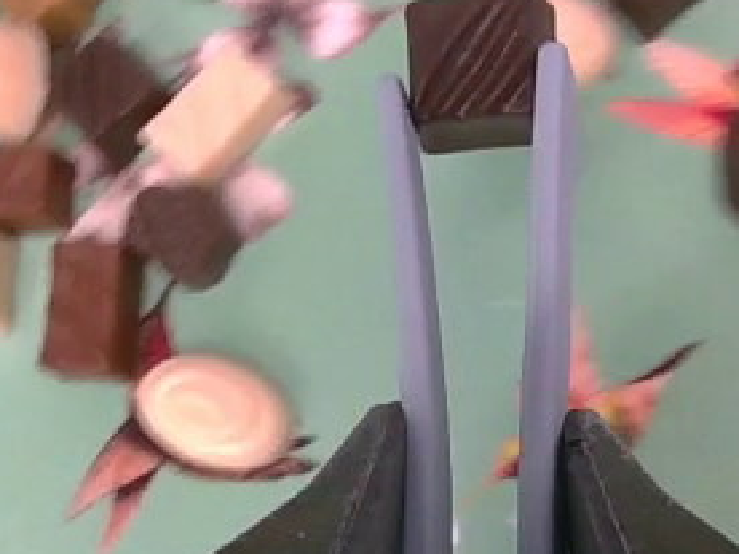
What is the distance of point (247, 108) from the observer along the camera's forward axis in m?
0.270

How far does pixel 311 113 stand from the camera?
282mm

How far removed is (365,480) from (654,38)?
0.195 meters

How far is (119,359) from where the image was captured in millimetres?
266

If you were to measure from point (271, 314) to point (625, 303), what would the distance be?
3.54 inches

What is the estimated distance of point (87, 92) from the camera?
10.99 inches

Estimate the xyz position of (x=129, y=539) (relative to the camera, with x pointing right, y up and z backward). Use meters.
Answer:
(-0.059, -0.065, -0.267)

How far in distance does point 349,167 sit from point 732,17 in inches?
4.28

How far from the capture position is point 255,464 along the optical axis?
25.9cm

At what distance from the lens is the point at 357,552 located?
94mm

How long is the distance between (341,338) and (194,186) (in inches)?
2.10

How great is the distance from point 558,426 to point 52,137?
0.198 m

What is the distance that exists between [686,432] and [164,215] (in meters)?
0.140

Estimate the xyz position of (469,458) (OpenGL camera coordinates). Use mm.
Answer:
(25, -45, -257)

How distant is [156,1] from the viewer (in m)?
0.297

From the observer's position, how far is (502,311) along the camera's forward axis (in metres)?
0.263

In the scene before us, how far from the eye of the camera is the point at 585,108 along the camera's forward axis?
271mm

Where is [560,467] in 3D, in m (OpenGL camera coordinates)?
(0.024, -0.024, -0.130)
